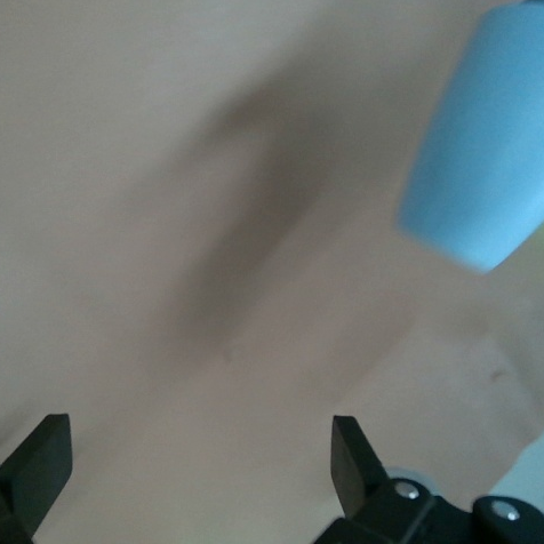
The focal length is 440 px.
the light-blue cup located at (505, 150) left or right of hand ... right
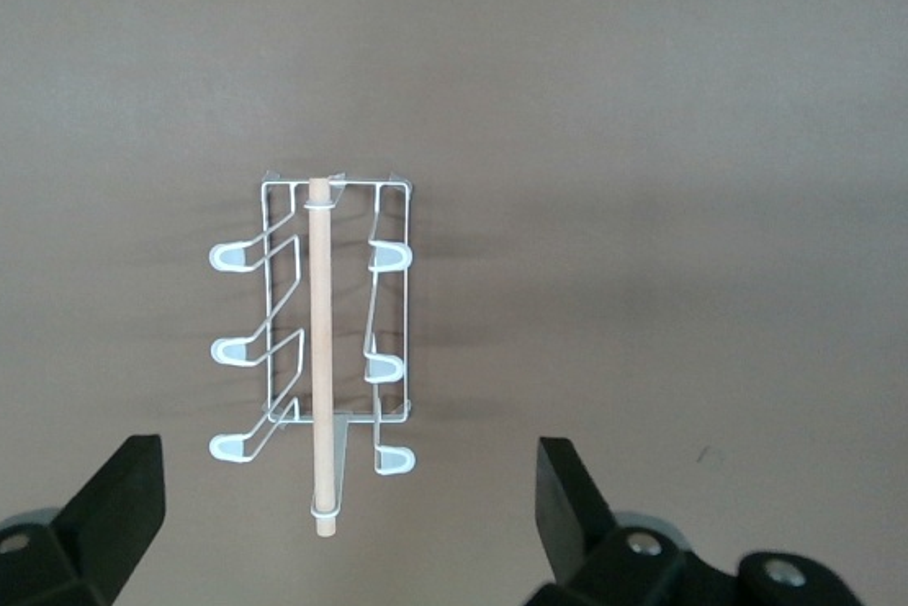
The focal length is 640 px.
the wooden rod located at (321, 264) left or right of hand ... left
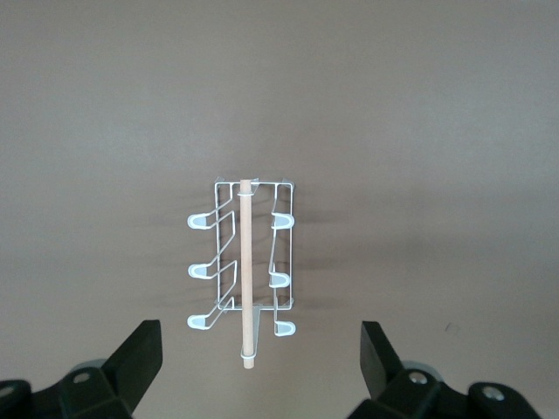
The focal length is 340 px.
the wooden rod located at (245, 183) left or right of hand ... left
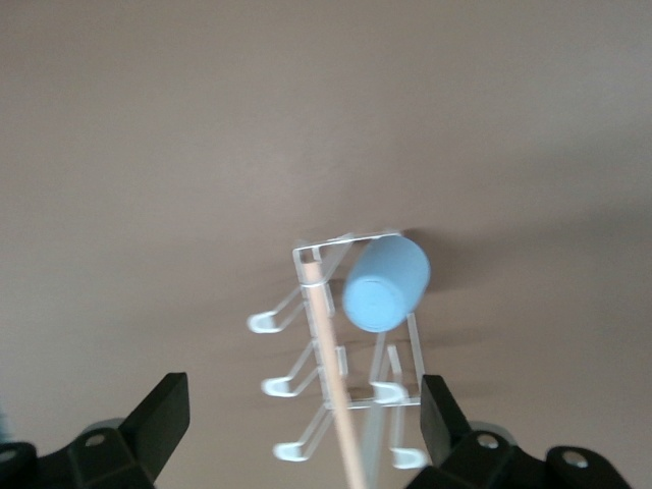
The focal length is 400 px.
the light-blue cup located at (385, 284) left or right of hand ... right
